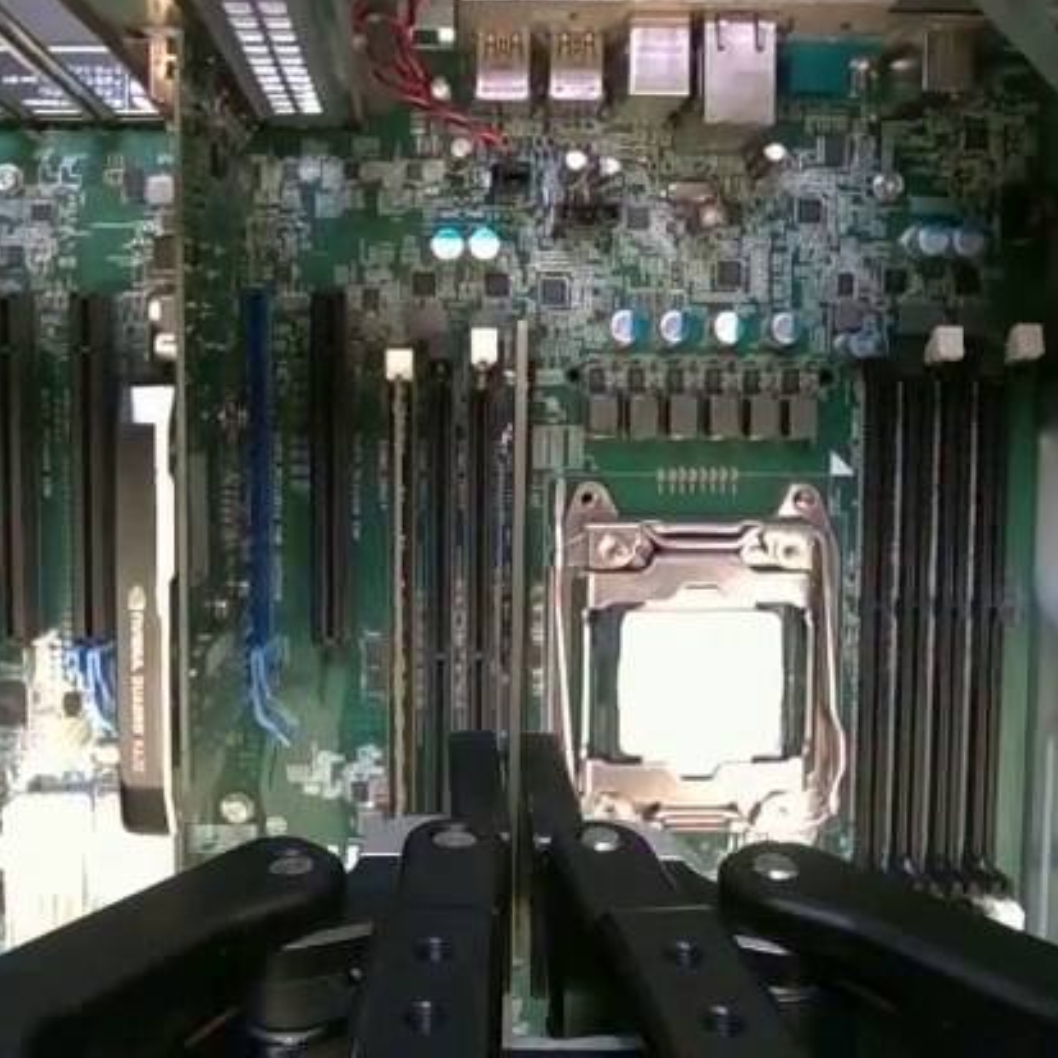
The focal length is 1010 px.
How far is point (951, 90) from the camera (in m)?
0.239
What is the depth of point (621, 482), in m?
0.264
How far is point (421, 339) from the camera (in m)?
0.250
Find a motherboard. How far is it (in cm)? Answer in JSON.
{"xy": [257, 462], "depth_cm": 25.8}
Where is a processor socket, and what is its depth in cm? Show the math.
Pixel: (700, 623)
Edge pixels: (700, 521), (700, 831)
Span in the image = 831 - 521 = 310 px
True span ≈ 8.2 cm
Distance = focal length * true span / span in the image = 1010 * 8.2 / 310 = 26.7 cm
